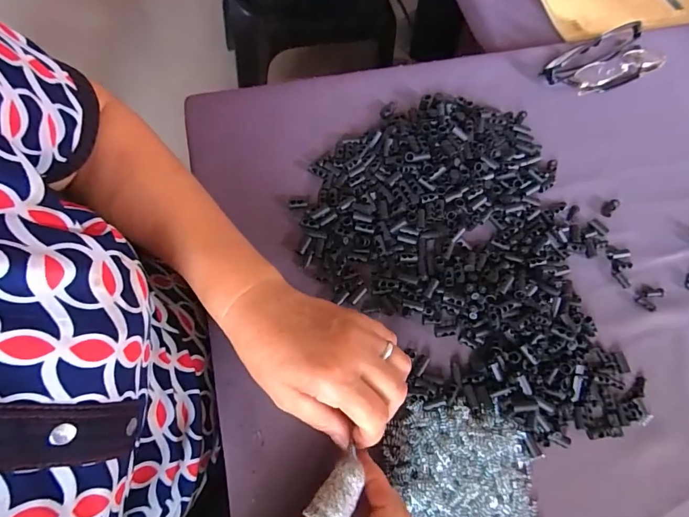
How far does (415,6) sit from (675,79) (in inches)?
21.50

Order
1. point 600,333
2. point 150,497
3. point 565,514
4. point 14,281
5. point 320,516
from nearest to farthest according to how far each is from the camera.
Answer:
point 14,281 < point 320,516 < point 150,497 < point 565,514 < point 600,333

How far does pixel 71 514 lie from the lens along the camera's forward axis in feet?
0.643

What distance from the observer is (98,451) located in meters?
0.208

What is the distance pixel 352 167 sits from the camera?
1.274 feet

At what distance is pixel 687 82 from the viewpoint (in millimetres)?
461

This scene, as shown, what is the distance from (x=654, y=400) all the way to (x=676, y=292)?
0.349ft

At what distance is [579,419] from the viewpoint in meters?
0.323

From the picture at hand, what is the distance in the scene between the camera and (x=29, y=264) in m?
0.186

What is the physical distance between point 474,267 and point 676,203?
9.28 inches

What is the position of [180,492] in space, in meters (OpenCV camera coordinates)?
(-0.124, 0.176, 0.301)

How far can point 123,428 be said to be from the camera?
22.4 cm

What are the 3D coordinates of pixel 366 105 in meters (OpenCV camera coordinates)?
(0.023, -0.164, 0.428)

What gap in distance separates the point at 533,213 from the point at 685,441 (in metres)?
0.223

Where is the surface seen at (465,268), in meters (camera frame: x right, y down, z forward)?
(0.107, 0.009, 0.352)

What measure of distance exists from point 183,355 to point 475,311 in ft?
0.790

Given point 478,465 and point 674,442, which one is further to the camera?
point 674,442

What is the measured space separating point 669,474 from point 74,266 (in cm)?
44.2

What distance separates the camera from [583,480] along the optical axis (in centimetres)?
31.3

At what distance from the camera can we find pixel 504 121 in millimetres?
422

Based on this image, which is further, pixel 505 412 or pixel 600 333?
pixel 600 333

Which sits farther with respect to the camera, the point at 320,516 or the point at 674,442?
the point at 674,442

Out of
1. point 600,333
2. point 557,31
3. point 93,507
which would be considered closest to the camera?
point 93,507
